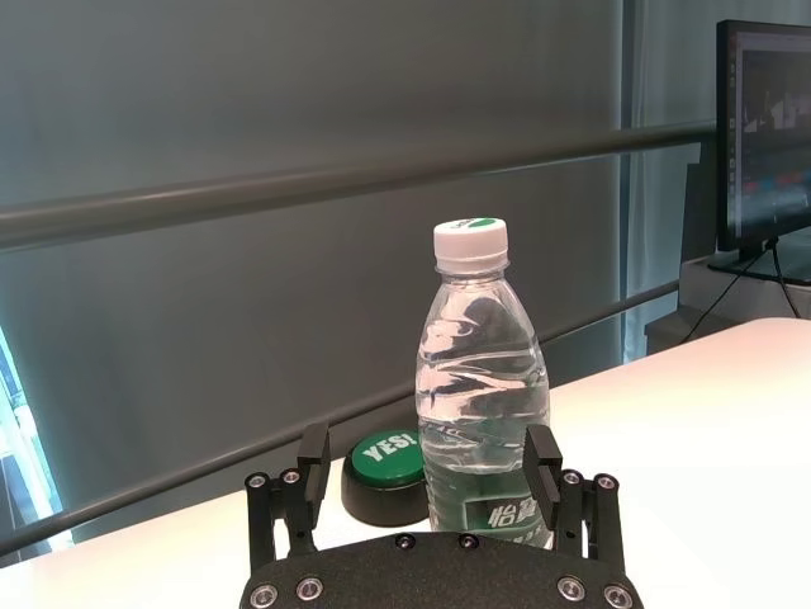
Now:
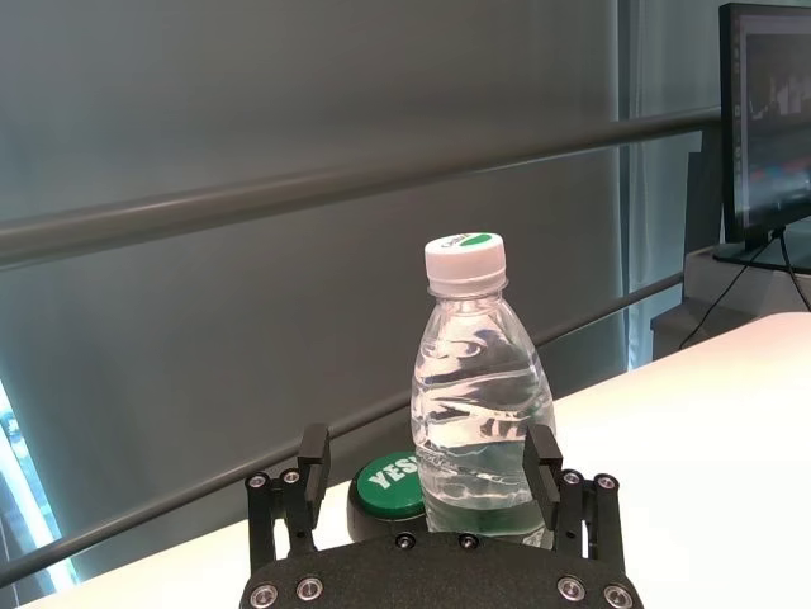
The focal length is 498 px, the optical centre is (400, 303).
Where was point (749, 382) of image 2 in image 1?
[732, 380]
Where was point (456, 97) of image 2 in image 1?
[463, 101]
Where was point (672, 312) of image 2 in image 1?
[666, 319]
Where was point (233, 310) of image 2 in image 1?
[240, 299]
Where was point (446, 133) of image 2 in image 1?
[452, 136]
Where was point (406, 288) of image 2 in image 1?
[407, 285]
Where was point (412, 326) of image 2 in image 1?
[412, 323]
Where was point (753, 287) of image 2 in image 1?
[745, 296]
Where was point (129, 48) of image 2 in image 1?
[150, 42]
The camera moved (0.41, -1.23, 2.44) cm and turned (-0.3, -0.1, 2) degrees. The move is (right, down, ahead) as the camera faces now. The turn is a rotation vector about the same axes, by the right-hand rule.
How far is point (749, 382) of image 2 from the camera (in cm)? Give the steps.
Match in image 1: (732, 380)
Lens distortion: small
Without the rotation = (732, 380) rotated by (0.3, 0.1, -2) degrees = (735, 366)
Parallax in y = 366 - 382 = -16 px
Pixels from centre = 366 - 303 = 63 px
Depth = (focal length · move down - pixels from centre · move ahead) / parallax = (498 · (-1.23) - 63 · 2.44) / (-16) = (-612.54 - 153.72) / (-16) = -766.26 / (-16) = 47.9 cm
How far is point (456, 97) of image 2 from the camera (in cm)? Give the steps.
Match in image 1: (463, 101)
Lens distortion: small
Without the rotation = (463, 101) rotated by (0.3, 0.1, -2) degrees = (457, 96)
Parallax in x = 457 - 456 = 1 px, too small to triangulate
Depth ≈ 94.4 cm
